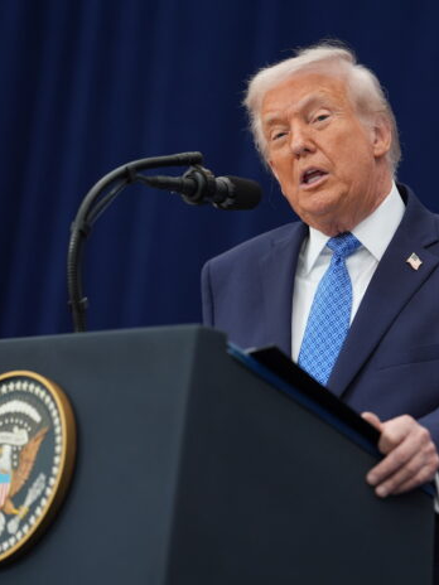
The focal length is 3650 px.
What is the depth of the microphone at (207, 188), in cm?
517.0
